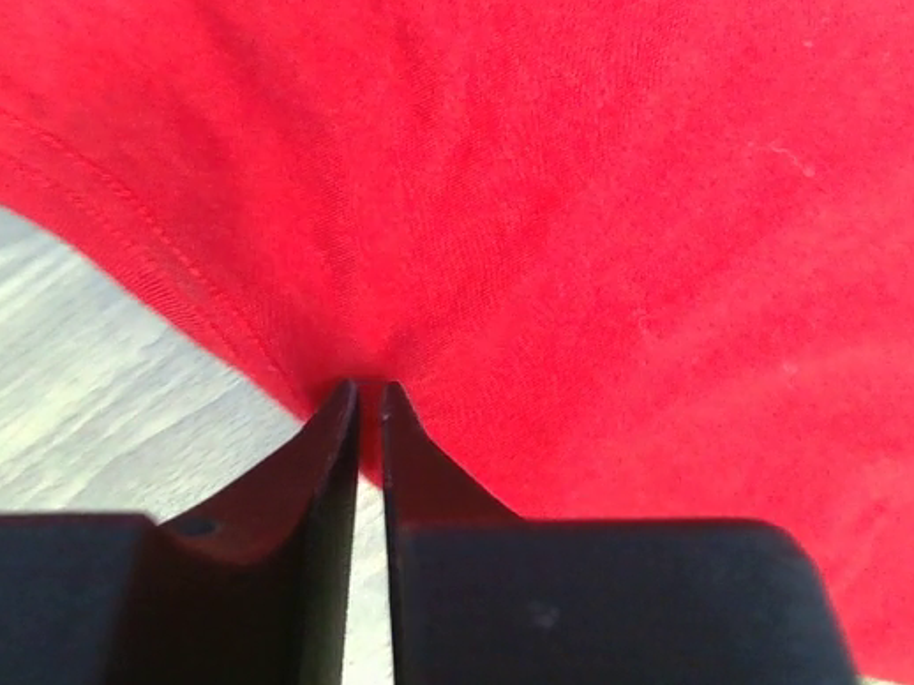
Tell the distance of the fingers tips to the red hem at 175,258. Estimated at 1.9in.
